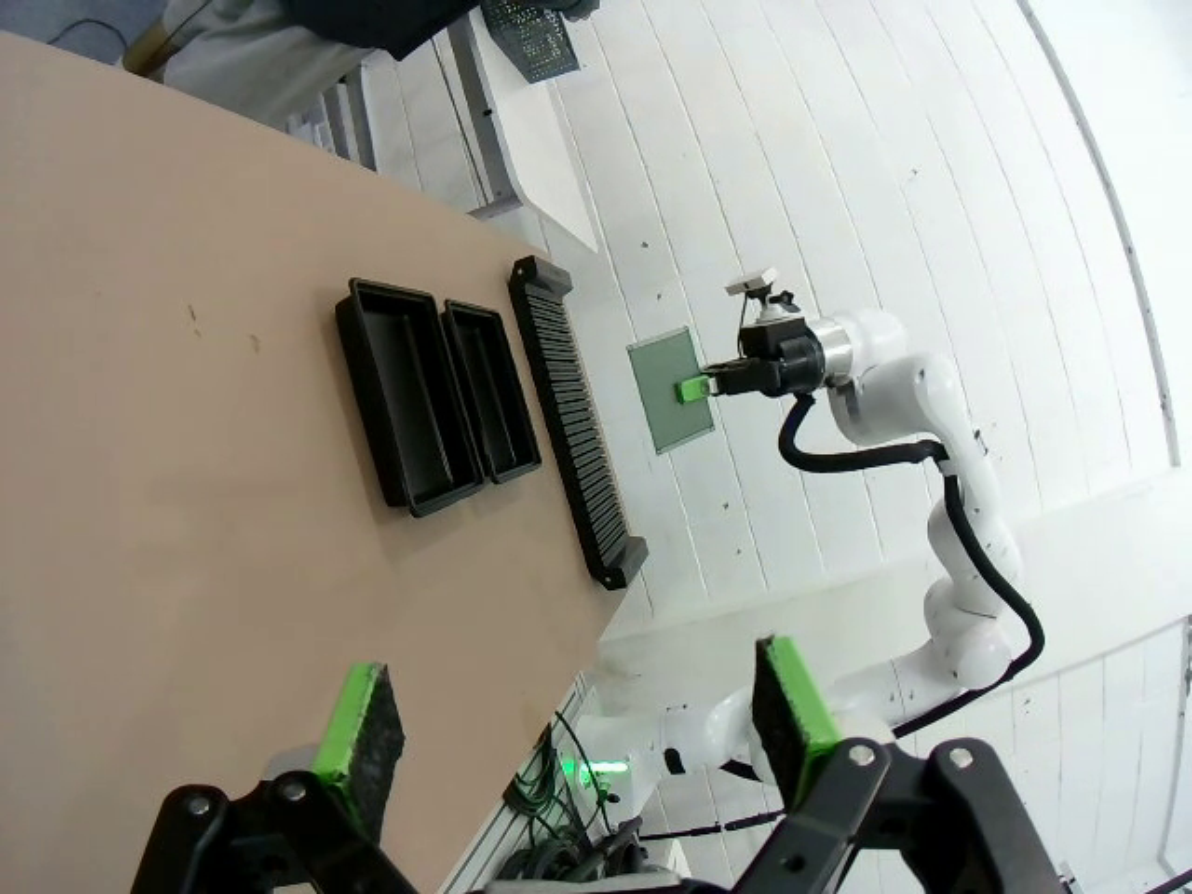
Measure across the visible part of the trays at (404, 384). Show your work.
Actual size ≈ 18.8 cm
Edge pixels: (376, 283), (439, 509)
Apparent size = √((439 − 376)² + (509 − 283)²) = 235 px
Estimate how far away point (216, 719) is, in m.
0.290
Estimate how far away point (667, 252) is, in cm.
205.6
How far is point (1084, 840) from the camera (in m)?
1.731
